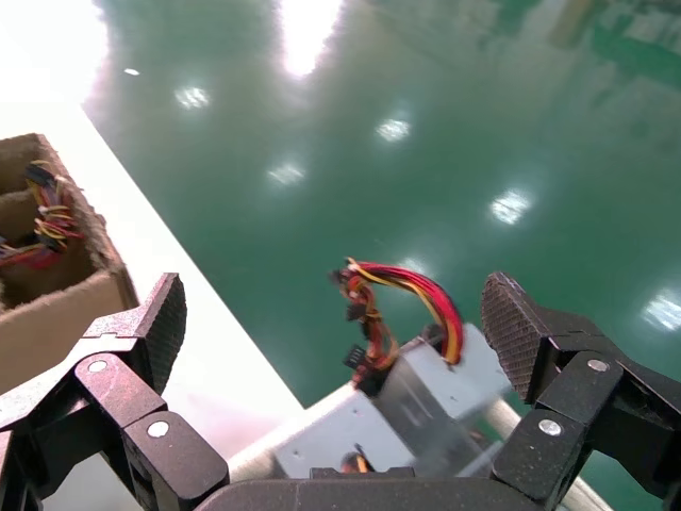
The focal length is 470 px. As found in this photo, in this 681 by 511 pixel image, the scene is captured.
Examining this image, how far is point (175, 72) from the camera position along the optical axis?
226.2 cm

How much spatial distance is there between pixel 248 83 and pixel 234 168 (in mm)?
623

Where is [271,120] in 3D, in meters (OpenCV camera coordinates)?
(-0.334, -0.646, 2.213)

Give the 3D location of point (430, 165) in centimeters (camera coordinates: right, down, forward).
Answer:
(42.6, -43.3, 228.2)

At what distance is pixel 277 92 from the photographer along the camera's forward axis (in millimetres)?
2357

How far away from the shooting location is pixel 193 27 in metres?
2.536

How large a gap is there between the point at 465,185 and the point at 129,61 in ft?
5.791

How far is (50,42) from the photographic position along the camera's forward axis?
217.7 centimetres

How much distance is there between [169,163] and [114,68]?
0.705m

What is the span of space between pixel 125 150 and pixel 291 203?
28.94 inches

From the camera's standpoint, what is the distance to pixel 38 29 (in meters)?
2.211

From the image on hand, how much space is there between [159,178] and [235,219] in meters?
0.369

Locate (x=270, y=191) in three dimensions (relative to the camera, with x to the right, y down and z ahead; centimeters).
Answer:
(-29.8, -27.2, 194.6)

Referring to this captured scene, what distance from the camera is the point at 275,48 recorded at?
2.579m

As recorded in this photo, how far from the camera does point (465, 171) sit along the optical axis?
231.1 cm

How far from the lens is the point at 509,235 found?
2116 mm

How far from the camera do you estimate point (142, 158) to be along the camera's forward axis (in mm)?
1885

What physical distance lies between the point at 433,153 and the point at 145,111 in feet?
4.550
